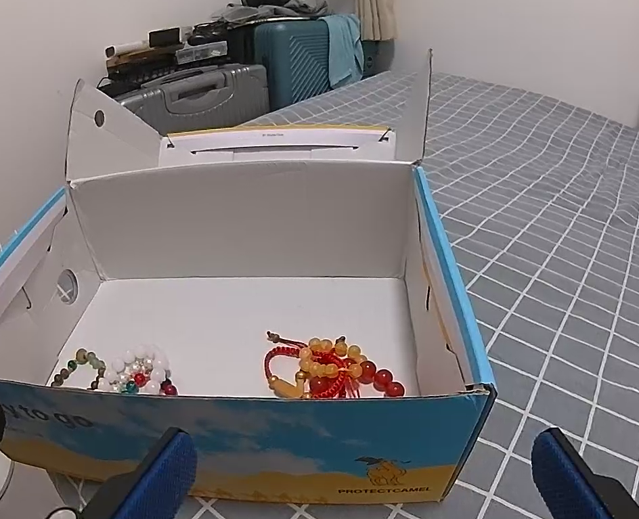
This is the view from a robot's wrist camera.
(1) Could you estimate how far point 465,155 is from the camera?
A. 36.9 centimeters B. 76.4 centimeters C. 17.8 centimeters D. 158.1 centimeters
Solution: B
(2) Could you estimate how far the bed located at 629,298 is from the camera?
A. 148.6 centimeters B. 74.8 centimeters C. 37.6 centimeters D. 18.9 centimeters
Solution: C
(3) Could you estimate how far point 520,268 is from the camera?
A. 42.2 centimeters B. 68.8 centimeters C. 112.1 centimeters
Solution: A
(4) Could you estimate how far point 326,496 is from the camera?
A. 10.4 centimeters B. 14.9 centimeters C. 21.3 centimeters
Solution: C
(5) Could you estimate how far point 212,268 is from the camera?
A. 83.1 centimeters B. 19.9 centimeters C. 40.6 centimeters D. 169.8 centimeters
Solution: C
